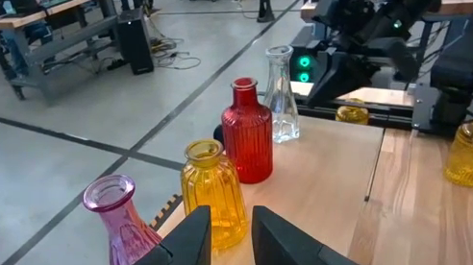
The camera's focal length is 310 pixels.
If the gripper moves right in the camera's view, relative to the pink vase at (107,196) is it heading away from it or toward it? away from it
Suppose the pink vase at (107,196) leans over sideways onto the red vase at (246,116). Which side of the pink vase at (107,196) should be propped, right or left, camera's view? right
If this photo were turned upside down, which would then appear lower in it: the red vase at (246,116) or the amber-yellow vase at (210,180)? the red vase
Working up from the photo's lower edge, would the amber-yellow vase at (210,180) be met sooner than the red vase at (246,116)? yes
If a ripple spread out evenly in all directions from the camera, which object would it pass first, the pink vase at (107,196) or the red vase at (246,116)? the pink vase
